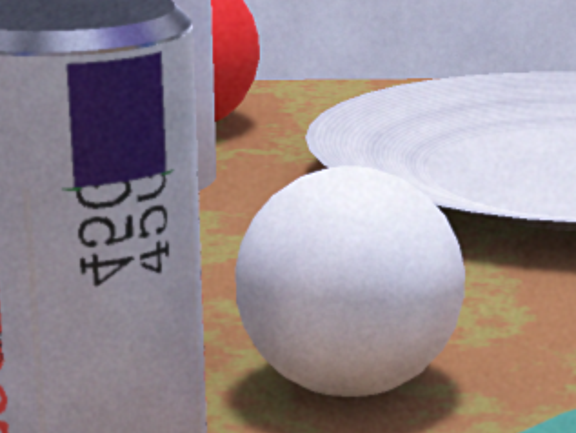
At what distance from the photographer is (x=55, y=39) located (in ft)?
1.362

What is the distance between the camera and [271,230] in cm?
49.2

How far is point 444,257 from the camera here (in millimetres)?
491

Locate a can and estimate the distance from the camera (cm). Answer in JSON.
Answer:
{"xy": [68, 239], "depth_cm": 42.7}

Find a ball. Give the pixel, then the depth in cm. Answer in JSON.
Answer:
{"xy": [349, 281], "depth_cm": 47.8}

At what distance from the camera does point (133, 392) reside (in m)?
0.444

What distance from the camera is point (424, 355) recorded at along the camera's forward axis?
0.494 m

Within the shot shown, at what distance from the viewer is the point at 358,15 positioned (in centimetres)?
109.2

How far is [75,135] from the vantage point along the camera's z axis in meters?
0.420
